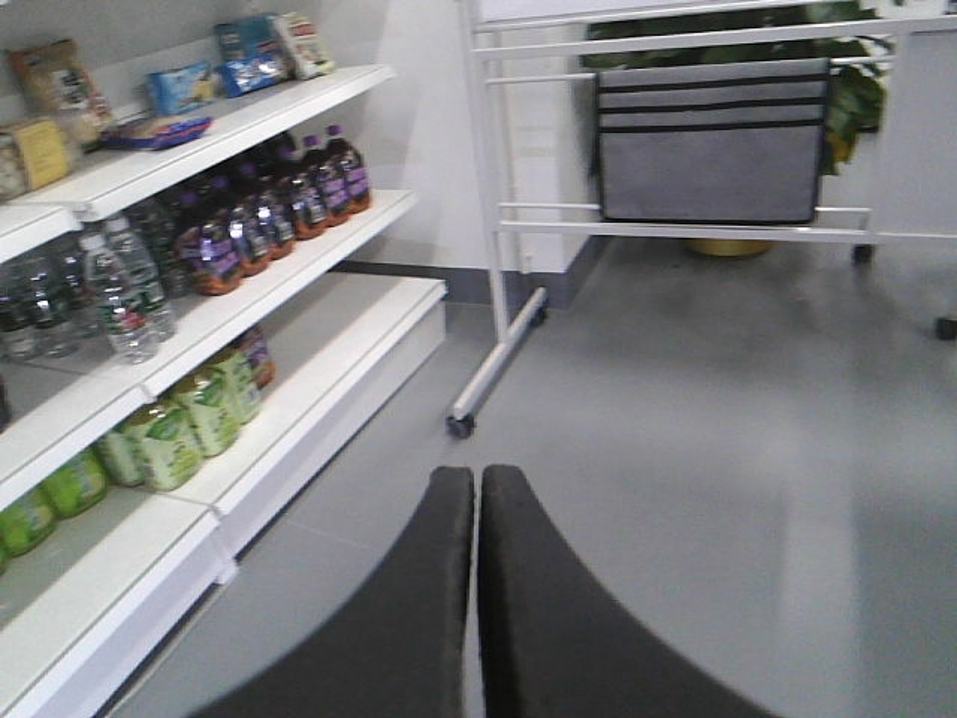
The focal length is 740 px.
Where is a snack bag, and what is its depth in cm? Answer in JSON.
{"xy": [57, 86], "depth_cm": 131.8}
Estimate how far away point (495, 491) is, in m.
0.106
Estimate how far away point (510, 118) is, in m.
1.868
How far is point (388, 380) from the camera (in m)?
1.800
